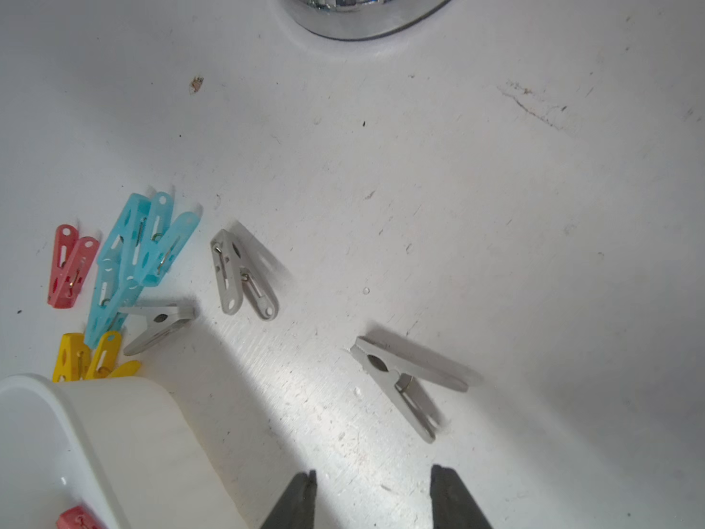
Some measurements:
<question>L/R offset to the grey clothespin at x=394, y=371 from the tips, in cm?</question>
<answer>Right by 2.1 cm.</answer>
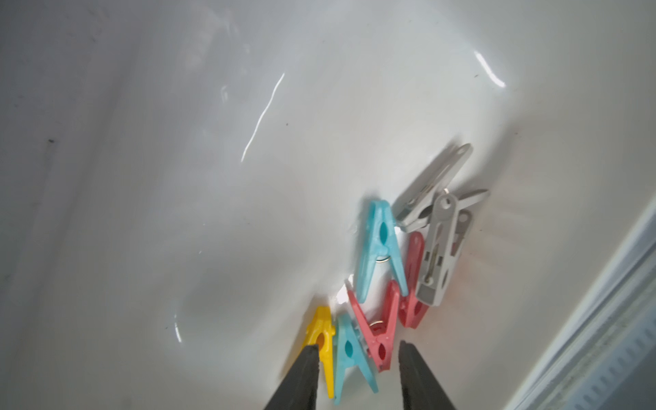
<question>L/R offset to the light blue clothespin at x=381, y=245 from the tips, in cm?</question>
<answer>Right by 2.3 cm.</answer>
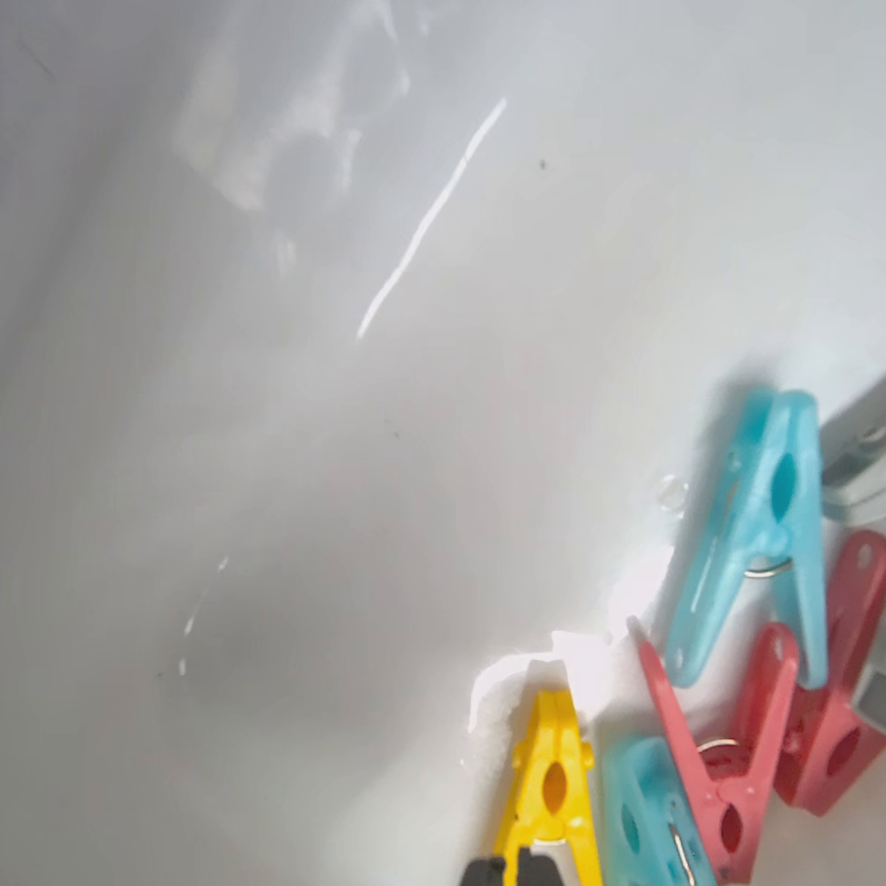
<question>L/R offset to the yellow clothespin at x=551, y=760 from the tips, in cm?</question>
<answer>Right by 1.9 cm.</answer>
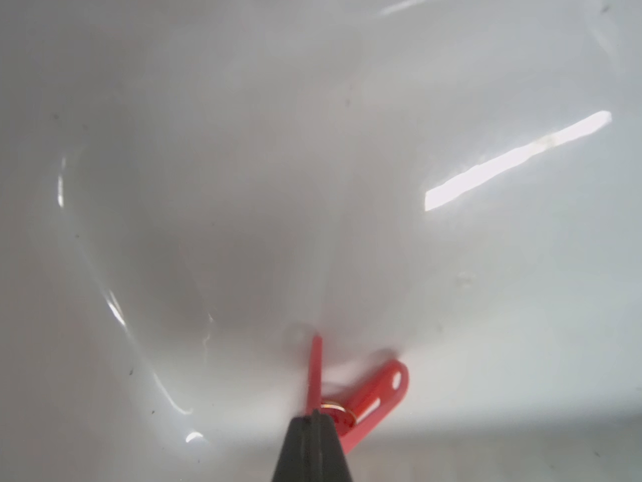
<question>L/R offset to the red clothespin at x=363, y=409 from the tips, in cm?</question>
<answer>Right by 2.8 cm.</answer>
